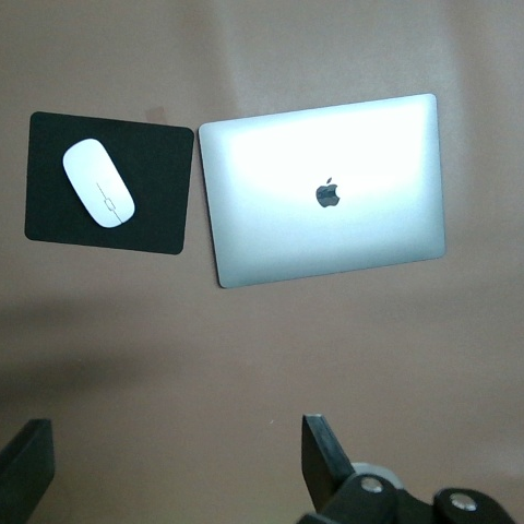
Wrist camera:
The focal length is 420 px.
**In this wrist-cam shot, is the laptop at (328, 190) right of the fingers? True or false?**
True.

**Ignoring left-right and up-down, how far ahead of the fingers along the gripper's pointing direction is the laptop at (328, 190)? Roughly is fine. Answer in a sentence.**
Ignoring sideways offset, the laptop at (328, 190) is ahead of the fingertips along the tool axis by 39 cm.

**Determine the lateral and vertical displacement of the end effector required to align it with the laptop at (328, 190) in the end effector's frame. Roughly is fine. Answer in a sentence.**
It's 17 cm to the right and 13 cm up in the gripper's frame.

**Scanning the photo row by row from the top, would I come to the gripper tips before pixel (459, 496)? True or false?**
True.

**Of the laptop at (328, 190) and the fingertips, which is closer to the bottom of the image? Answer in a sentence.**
The fingertips are closer to the bottom edge than the laptop at (328, 190).

